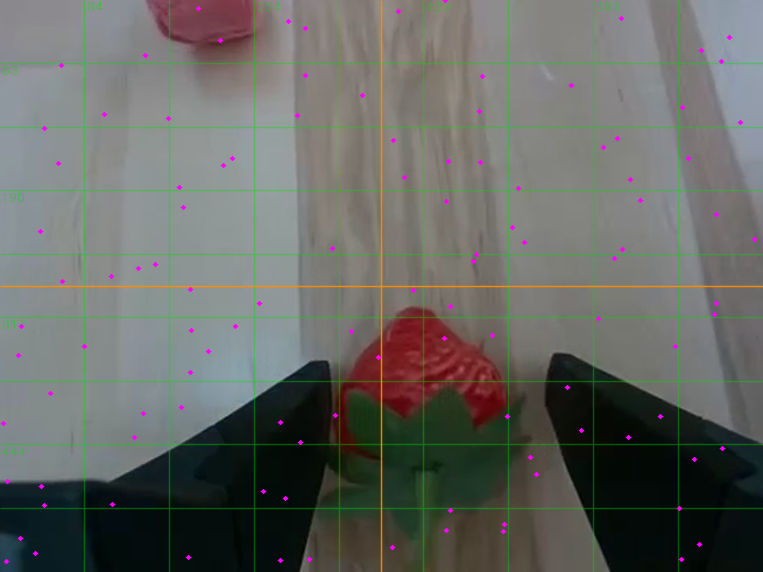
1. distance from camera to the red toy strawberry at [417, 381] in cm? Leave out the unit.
9.2
